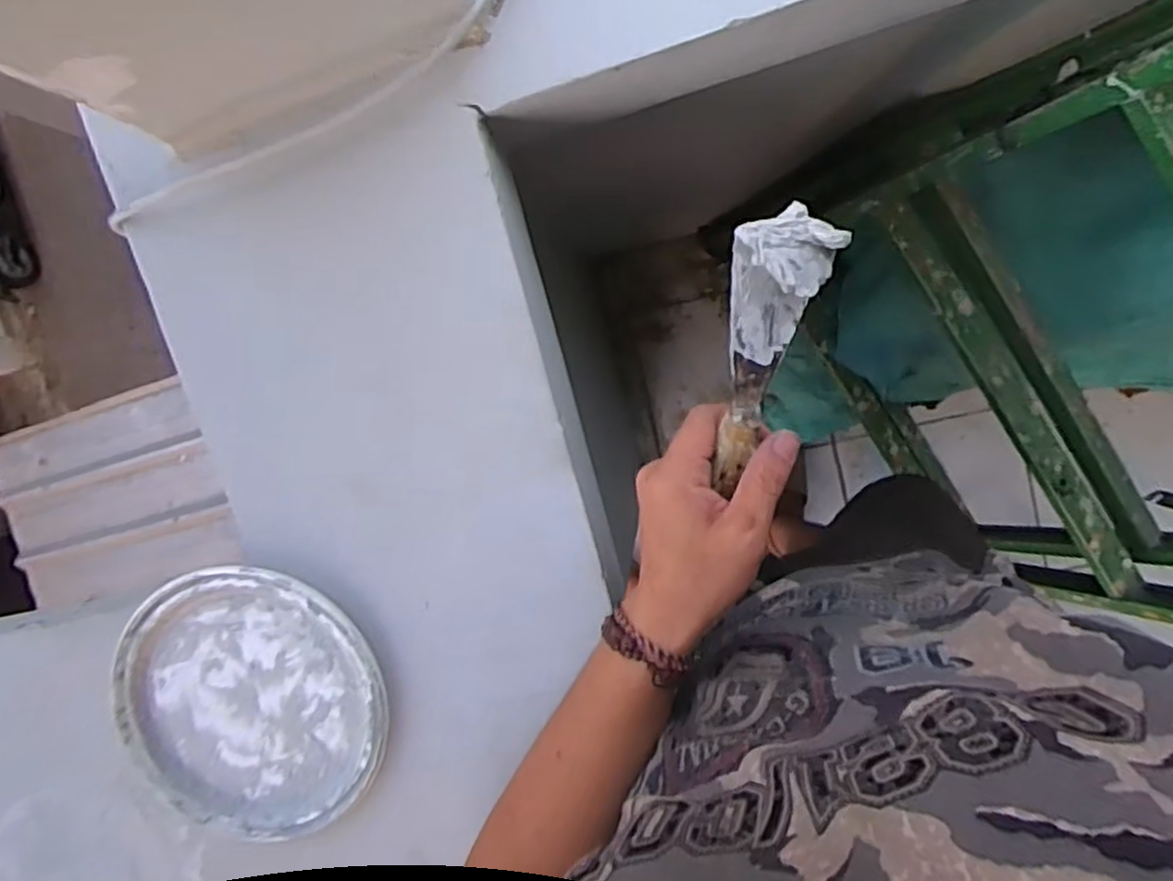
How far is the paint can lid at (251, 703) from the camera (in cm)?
46.5
